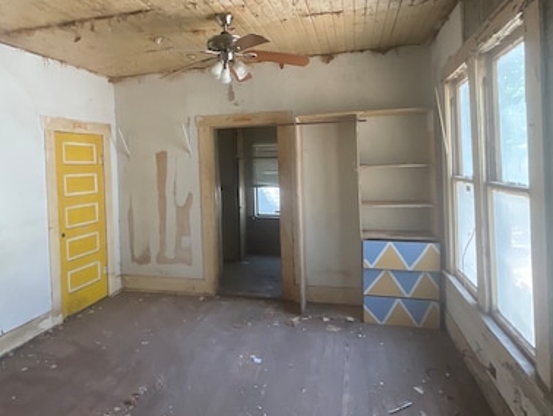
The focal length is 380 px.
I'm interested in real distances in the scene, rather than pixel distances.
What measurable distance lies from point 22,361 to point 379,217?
3.47 m

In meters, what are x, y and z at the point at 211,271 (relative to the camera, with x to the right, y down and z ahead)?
(-0.80, 0.73, 4.51)

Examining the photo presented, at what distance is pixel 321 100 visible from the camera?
13.3 feet

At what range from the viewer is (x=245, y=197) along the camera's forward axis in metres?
6.56

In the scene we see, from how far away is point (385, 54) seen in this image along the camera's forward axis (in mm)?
3903

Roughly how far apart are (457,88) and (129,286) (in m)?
4.19

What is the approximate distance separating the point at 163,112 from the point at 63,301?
2338mm

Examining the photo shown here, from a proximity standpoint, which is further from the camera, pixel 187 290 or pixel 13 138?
pixel 187 290

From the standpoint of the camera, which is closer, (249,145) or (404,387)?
(404,387)

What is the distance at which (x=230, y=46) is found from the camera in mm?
2576

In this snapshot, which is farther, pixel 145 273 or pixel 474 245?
pixel 145 273

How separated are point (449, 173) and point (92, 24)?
3.19 meters

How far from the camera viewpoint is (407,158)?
3909 millimetres

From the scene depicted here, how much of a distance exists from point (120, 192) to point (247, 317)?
222 centimetres

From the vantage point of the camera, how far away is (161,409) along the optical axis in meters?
2.46

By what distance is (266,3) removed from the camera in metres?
2.57

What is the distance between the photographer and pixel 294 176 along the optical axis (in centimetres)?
402

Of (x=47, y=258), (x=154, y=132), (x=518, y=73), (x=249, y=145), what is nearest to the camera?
(x=518, y=73)

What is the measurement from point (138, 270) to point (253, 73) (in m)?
2.79

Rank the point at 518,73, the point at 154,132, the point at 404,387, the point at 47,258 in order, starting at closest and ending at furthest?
1. the point at 518,73
2. the point at 404,387
3. the point at 47,258
4. the point at 154,132

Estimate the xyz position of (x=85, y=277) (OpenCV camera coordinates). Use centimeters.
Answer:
(-214, 75, 408)

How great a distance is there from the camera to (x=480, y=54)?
231cm

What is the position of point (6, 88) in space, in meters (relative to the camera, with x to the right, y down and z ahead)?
(-2.38, -1.05, 3.01)
